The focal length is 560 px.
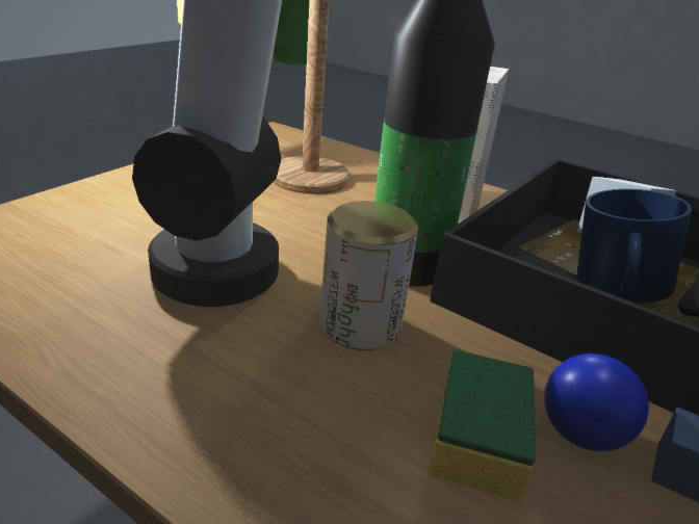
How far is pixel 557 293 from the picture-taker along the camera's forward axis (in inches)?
18.63

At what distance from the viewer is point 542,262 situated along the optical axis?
0.620 metres

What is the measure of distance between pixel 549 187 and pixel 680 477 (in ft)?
1.427

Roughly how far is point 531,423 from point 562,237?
1.149ft

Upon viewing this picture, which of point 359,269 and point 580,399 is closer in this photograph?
point 580,399

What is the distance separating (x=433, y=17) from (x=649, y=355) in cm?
31.9

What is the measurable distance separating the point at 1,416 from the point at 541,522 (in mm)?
1313

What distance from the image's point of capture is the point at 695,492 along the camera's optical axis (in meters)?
0.377

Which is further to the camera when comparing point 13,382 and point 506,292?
point 506,292

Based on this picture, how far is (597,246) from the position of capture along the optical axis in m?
0.537

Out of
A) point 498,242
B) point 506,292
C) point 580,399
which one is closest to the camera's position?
point 580,399

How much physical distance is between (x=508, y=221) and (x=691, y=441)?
322mm

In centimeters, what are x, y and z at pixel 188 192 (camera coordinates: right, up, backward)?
(-13.5, 5.8, -46.7)

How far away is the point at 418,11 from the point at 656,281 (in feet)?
1.058

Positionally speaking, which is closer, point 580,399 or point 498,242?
point 580,399

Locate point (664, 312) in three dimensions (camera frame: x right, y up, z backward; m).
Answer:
(0.297, -0.048, -0.545)

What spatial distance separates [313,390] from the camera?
43.5 cm

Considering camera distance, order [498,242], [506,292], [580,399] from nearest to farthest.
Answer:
[580,399] → [506,292] → [498,242]

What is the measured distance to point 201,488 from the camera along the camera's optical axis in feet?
1.151

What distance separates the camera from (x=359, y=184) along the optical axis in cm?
80.1

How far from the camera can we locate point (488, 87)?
626 millimetres

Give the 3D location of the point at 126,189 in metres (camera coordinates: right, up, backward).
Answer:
(-0.291, 0.094, -0.722)

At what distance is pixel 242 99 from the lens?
0.448m
